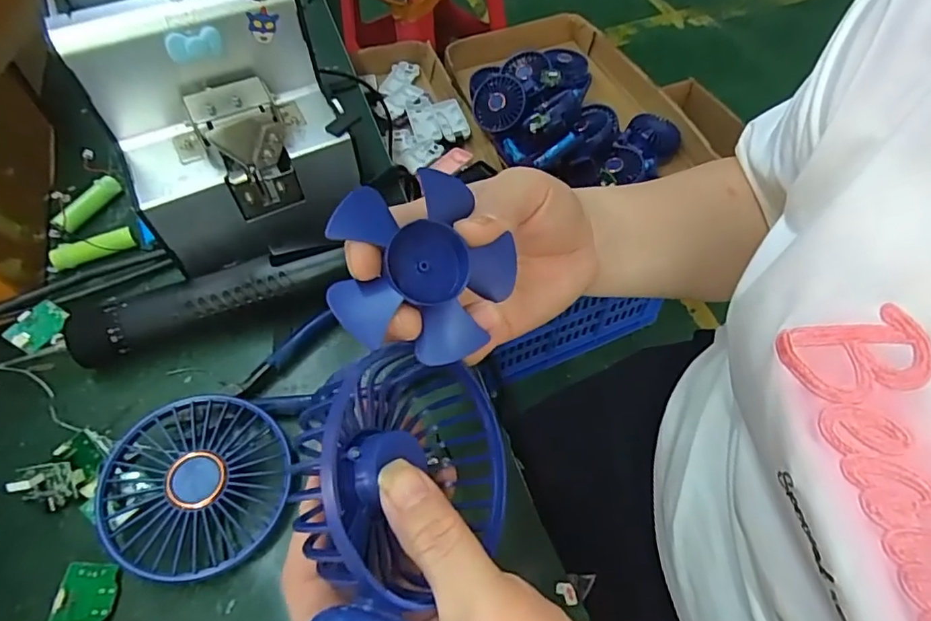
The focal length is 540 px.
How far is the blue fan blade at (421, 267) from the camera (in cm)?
20.4
